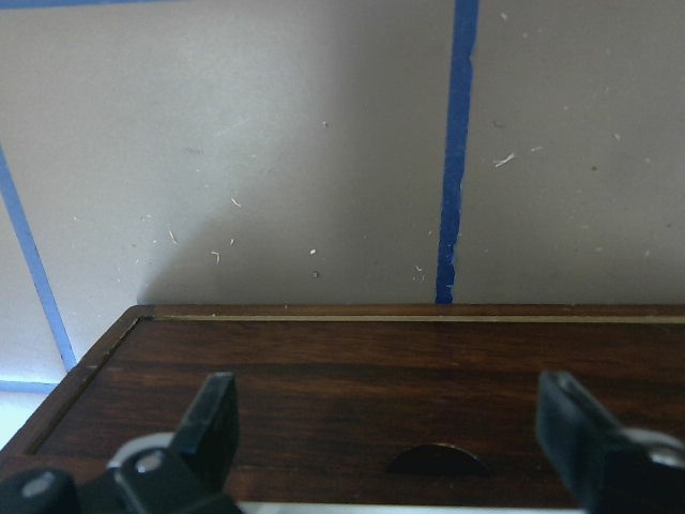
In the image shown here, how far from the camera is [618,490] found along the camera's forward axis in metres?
0.079

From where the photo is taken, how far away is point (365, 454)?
19.0 centimetres

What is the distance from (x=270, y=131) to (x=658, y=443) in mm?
200

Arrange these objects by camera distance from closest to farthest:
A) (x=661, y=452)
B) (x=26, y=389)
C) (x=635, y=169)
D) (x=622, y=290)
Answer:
(x=661, y=452) < (x=635, y=169) < (x=622, y=290) < (x=26, y=389)

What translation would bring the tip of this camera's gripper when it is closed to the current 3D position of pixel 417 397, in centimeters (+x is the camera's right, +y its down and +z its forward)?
(1.7, 2.3, 5.8)

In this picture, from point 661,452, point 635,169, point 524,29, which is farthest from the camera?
point 635,169

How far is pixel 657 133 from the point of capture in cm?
22.2

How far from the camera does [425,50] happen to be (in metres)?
0.217

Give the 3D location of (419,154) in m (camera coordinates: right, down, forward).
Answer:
(0.032, -0.048, 0.239)

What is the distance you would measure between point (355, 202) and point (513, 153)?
0.079 metres

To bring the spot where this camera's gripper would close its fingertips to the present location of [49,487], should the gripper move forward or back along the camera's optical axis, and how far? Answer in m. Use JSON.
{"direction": "back", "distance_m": 0.069}

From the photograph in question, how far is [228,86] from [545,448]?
0.648 feet

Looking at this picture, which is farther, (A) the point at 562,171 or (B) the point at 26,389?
(B) the point at 26,389

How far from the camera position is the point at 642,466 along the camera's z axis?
0.304ft

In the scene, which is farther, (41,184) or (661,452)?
(41,184)

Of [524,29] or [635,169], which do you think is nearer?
[524,29]

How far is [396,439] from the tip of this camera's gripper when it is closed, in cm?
5.1

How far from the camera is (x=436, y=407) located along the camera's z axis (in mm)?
212

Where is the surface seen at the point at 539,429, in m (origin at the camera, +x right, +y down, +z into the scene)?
(0.053, 0.049, 0.141)

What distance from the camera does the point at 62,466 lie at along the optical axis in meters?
0.192

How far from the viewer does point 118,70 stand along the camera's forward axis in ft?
0.776

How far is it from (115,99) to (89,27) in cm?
3.2

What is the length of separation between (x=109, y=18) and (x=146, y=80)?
2.9 centimetres

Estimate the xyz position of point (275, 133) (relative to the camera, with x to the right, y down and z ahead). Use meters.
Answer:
(-0.036, -0.059, 0.242)

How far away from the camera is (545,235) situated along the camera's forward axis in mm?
251

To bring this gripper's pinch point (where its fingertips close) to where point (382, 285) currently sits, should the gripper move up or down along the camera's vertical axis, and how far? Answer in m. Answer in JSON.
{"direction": "up", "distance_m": 0.022}

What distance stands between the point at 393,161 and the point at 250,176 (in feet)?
0.237
